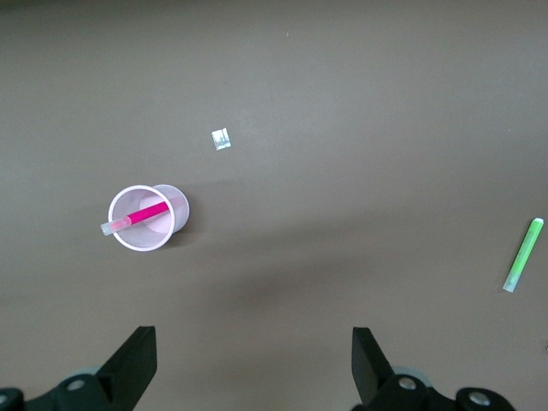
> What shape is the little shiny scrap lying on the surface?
It is roughly rectangular, almost square.
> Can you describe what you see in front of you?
I see a plain grey-brown surface with a white cup on the left that has a pink marker resting in it. A green marker lies off to the right, and a small pale scrap sits above the cup. My two dark gripper fingers show at the bottom of the view.
> At what distance from the camera does the small pale scrap seen at [223, 139] appear?
52.5 centimetres
